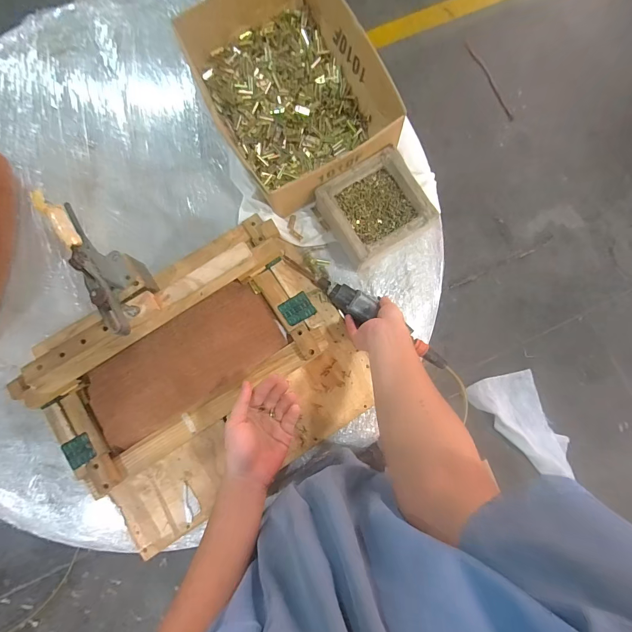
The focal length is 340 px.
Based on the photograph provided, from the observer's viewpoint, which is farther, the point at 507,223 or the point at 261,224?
the point at 507,223

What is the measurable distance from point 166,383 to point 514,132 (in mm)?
1788

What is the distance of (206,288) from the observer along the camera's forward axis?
1.849ft

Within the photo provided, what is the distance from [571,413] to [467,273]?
2.497 feet

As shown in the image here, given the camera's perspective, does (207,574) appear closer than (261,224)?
Yes

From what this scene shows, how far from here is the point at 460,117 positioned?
146.3cm

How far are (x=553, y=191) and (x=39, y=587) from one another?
2.768 metres

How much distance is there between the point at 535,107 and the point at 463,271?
807 millimetres

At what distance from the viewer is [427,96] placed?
1500mm

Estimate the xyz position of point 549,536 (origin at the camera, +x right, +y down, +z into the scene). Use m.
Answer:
(0.141, 0.133, 0.205)

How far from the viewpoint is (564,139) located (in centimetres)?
156.5

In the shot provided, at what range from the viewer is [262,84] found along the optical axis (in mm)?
694

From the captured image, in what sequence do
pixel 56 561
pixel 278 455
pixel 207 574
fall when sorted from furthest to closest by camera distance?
1. pixel 56 561
2. pixel 278 455
3. pixel 207 574

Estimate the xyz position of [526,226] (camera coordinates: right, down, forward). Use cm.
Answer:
(89.7, -37.7, 148.0)

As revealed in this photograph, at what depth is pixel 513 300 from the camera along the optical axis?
56.11 inches

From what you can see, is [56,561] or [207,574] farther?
[56,561]

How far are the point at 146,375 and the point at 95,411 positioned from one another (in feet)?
0.413

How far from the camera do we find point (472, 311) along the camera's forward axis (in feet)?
4.788

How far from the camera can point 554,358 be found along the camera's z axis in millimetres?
1525

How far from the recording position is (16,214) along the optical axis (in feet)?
2.301

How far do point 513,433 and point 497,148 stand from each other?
1.176 metres

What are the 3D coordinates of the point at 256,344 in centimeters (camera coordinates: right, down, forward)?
(-10.6, 5.2, 61.1)

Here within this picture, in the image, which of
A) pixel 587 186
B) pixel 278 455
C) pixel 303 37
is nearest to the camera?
pixel 278 455
